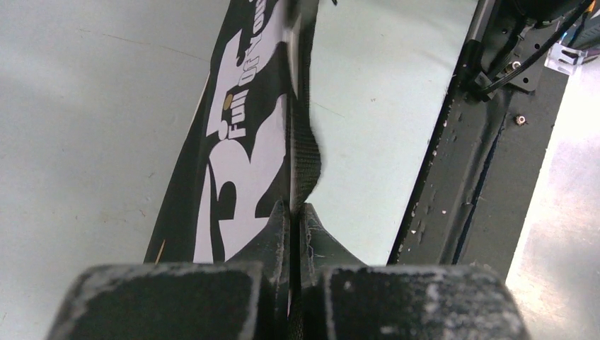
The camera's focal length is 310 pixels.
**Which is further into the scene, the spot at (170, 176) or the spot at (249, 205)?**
spot at (170, 176)

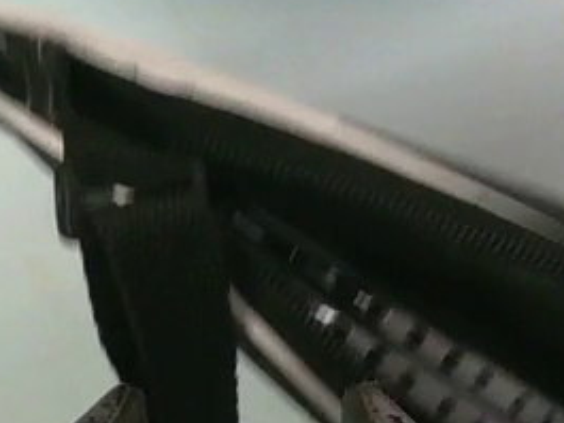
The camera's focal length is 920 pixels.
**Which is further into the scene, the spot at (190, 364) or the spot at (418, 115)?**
spot at (418, 115)

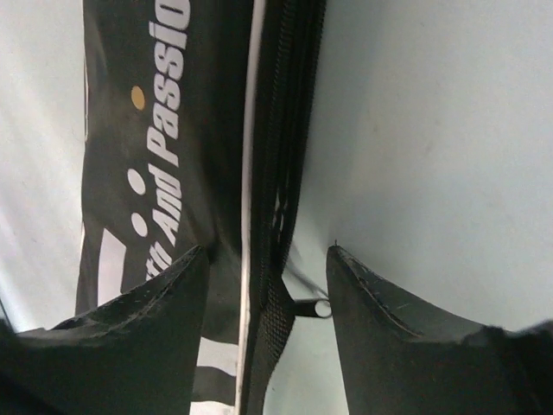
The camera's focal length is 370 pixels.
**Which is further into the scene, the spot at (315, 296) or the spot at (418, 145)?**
spot at (315, 296)

